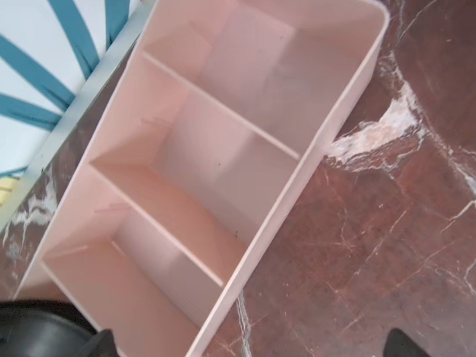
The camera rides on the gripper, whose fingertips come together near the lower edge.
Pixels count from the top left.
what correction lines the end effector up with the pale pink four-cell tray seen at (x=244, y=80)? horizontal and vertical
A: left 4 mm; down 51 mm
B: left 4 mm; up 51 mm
B
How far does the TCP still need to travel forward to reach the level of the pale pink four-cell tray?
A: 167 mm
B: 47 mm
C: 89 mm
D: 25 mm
A
